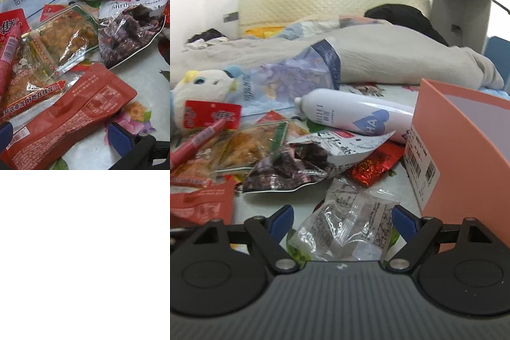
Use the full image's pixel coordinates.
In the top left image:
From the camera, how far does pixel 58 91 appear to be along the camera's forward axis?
194 millimetres

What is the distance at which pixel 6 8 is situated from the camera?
0.786 feet

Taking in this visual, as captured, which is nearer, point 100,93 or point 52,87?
point 100,93

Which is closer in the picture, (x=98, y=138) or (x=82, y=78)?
(x=98, y=138)

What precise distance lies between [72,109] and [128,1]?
8.54 inches

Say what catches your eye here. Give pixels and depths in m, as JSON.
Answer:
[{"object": "flat red packet", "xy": [73, 110], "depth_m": 0.167}, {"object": "pink sausage stick", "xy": [1, 77], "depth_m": 0.182}]

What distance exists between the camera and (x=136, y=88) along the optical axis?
0.192 meters

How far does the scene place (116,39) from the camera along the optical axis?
19.6 centimetres

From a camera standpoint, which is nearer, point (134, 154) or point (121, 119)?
point (134, 154)

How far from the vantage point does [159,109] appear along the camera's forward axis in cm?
17.5

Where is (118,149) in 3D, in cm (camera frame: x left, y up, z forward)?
(-2.6, -4.9, 12.5)

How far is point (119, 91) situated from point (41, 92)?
0.275 ft

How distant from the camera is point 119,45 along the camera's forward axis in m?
0.197

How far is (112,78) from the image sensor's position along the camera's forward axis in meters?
0.182

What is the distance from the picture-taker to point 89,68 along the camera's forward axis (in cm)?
19.5

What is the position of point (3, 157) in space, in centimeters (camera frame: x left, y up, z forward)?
(7.5, -6.9, 14.2)

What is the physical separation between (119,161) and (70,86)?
0.440 ft

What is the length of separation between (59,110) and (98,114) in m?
0.038
